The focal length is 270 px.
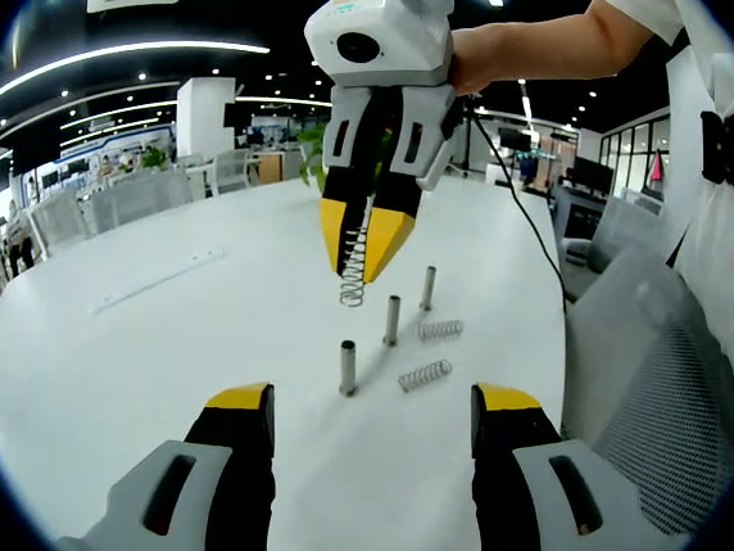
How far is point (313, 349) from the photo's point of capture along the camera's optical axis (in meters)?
0.275

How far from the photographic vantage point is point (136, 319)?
0.908 feet

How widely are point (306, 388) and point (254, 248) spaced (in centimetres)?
35.7

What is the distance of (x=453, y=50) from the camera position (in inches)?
5.12

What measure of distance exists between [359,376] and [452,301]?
0.614 ft

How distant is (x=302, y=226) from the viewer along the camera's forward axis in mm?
623

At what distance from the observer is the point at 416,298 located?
37.3cm

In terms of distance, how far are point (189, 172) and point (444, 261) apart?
2.916 metres

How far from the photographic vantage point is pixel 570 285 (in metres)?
1.077

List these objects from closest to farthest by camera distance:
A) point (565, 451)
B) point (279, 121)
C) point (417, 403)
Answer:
point (565, 451) < point (417, 403) < point (279, 121)

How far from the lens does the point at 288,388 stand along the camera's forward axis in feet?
0.744

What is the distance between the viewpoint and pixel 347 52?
0.104 metres

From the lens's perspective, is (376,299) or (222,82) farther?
(222,82)

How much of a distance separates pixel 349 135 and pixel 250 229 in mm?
523

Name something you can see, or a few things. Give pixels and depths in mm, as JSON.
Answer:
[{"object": "hanging spring", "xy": [353, 270], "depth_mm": 172}, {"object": "pins", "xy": [349, 367], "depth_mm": 207}]

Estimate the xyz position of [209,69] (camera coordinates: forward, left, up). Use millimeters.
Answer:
(3675, 3244, 4209)

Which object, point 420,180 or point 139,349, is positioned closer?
point 420,180

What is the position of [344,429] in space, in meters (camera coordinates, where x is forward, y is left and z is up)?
(0.194, 0.018, -0.124)
